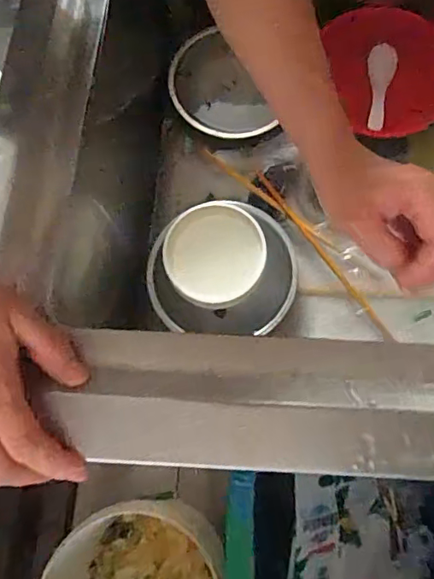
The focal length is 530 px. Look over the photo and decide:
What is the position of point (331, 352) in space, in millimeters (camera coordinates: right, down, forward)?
(75, 39, 349)

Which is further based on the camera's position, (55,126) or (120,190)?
(120,190)

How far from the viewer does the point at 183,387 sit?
361 millimetres

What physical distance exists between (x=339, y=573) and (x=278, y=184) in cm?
51.0

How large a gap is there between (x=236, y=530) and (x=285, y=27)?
1.751 feet

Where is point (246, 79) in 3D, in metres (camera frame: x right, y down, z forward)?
(0.037, -0.268, 0.639)

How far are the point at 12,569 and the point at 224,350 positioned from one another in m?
0.777

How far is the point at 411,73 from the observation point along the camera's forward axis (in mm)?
635

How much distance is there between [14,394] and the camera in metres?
0.325

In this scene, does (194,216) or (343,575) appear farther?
(343,575)

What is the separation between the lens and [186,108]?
658mm

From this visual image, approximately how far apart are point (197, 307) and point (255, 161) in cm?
19.7

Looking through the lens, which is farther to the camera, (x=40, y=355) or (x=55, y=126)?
(x=55, y=126)

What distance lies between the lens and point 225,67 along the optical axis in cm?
64.5

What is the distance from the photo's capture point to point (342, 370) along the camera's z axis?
1.121 ft

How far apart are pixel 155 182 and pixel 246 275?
18.3cm

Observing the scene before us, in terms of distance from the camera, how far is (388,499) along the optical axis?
0.791 metres

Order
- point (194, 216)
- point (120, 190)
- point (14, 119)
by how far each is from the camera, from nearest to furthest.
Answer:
1. point (14, 119)
2. point (194, 216)
3. point (120, 190)

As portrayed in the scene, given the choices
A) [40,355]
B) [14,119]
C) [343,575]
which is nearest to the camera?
[40,355]

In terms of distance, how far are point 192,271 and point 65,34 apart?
26.9 cm

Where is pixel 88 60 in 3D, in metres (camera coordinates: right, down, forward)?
(-0.103, -0.185, 0.411)

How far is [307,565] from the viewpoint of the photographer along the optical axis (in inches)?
28.12

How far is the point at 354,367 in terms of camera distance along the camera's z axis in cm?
34.0
